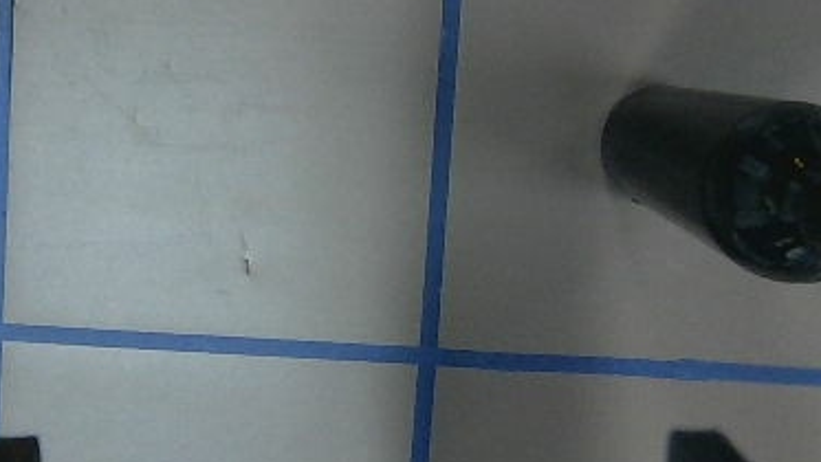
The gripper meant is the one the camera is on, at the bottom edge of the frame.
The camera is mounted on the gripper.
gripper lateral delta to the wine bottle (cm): 18 to the right
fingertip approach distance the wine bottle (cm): 22
